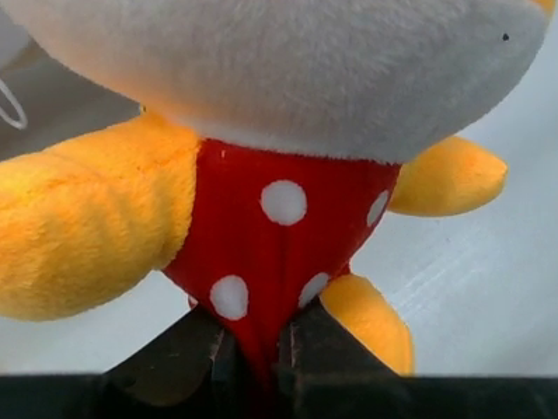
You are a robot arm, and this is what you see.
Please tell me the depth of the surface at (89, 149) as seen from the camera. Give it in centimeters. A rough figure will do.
8 centimeters
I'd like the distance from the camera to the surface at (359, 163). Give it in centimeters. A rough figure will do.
9 centimeters
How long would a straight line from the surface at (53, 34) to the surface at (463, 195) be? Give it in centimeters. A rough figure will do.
9 centimeters
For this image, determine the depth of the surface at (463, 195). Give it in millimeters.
126 millimeters
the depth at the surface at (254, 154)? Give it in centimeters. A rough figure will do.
8 centimeters
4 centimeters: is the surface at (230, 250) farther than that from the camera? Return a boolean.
True
